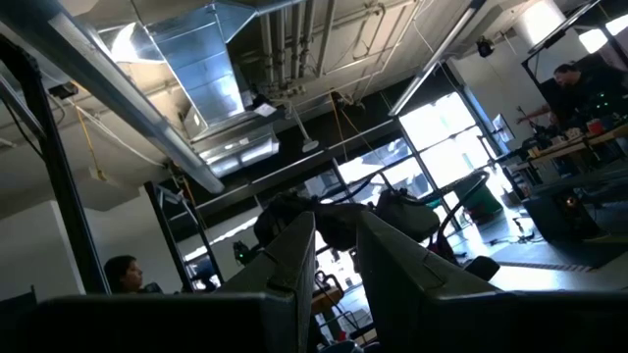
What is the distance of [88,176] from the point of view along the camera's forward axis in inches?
127.28

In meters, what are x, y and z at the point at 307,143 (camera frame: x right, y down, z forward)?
(-0.071, -0.478, 4.506)

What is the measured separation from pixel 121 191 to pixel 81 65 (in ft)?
7.835

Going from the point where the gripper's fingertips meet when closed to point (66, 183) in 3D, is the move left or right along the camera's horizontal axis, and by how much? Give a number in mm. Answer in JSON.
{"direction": "left", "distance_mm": 488}

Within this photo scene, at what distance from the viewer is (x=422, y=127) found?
4.561 m

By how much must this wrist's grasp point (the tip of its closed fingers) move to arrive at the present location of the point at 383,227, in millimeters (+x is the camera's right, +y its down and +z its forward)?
(9, -4, -19)

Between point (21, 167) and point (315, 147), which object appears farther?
point (315, 147)

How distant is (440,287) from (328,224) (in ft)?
1.349

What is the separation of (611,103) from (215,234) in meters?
4.364

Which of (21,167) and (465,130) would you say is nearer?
(21,167)

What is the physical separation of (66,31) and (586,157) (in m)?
3.614

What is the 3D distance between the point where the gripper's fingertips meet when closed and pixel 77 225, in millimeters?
663

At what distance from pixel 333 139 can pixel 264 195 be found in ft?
4.091

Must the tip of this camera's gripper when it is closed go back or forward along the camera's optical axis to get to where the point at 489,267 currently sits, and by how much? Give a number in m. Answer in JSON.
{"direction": "forward", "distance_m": 0.312}

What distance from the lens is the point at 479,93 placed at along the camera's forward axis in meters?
4.242

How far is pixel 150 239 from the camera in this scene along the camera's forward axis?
3.446 metres

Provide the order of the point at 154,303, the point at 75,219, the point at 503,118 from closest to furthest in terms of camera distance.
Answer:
1. the point at 154,303
2. the point at 75,219
3. the point at 503,118

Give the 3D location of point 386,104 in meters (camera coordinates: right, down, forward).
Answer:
(1.085, -1.082, 4.719)

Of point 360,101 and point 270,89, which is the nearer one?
point 270,89

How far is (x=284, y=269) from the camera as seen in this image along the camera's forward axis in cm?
6.7

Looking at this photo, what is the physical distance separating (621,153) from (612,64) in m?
0.851

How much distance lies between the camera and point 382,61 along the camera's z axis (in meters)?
3.991

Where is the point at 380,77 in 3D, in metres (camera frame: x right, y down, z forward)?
(0.915, -1.351, 4.324)

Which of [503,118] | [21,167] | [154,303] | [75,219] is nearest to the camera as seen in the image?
[154,303]

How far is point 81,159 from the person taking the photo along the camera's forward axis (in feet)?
9.781

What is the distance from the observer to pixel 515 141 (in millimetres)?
4047

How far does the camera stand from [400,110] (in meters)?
4.629
